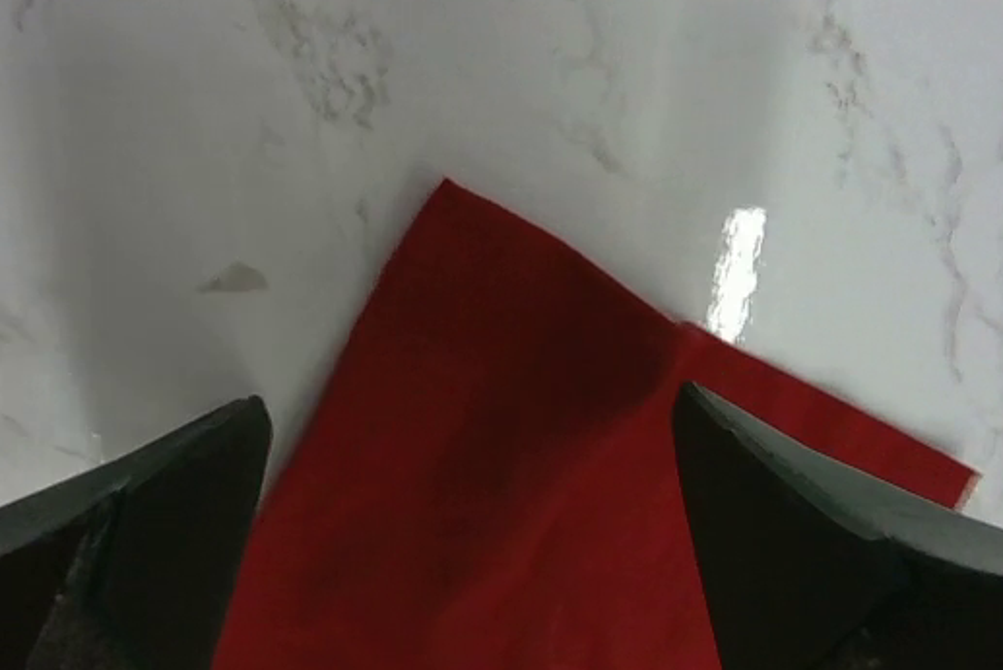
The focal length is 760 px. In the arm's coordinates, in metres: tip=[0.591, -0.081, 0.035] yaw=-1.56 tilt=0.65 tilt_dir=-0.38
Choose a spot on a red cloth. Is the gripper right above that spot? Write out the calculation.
Red cloth: pixel (468, 599)
Spot straight below the gripper: (445, 390)
Offset right in the image ≈ 0.004 m
Offset up in the image ≈ -0.054 m
Image right, in the arm's axes = (cos(yaw), sin(yaw)) = (cos(-1.56), sin(-1.56)) = (0.011, -1.000)
Image up, in the arm's axes = (-sin(yaw), cos(yaw)) = (1.000, 0.011)
Move = offset right * image right + offset up * image up = 0.004 * (0.011, -1.000) + (-0.054) * (1.000, 0.011) = (-0.054, -0.005) m
Goal = tip + move = (0.591, -0.081) + (-0.054, -0.005) = (0.537, -0.086) m
Distance to move = sqrt((-0.054)^2 + (-0.005)^2) = 0.054 m
Lined up (within 0.02 m)? 0.054 >= 0.02, so no
